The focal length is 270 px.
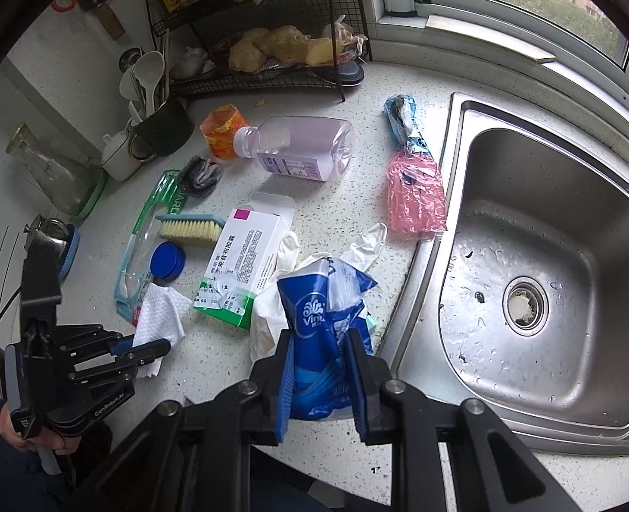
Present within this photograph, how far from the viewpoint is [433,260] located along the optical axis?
0.218 metres

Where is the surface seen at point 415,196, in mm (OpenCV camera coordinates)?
(90, -54, 219)

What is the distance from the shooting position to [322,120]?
9.95 inches

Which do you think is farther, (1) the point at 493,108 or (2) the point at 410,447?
(1) the point at 493,108

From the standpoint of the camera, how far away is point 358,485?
0.513ft

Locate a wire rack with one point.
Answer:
(266,61)

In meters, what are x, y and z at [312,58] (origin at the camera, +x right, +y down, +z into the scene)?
(-0.004, -0.267, 0.283)

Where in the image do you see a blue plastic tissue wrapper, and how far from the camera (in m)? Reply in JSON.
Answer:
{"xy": [322, 316], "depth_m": 0.107}

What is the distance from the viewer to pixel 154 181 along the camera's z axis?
36.6cm

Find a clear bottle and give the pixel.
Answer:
[305,148]

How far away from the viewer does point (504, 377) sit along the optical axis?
30.7 centimetres

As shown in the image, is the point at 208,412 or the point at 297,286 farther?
the point at 297,286

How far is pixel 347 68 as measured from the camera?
306 millimetres

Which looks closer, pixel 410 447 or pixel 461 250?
pixel 410 447

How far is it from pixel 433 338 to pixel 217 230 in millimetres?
227

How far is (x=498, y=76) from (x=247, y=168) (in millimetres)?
424

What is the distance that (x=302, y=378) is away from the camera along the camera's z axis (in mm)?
103

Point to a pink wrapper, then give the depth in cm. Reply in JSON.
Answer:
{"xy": [415, 195], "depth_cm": 21.9}

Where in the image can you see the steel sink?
(555, 256)

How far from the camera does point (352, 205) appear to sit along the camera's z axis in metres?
0.259

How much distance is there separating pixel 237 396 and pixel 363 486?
7.22 inches

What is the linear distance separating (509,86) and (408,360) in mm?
447
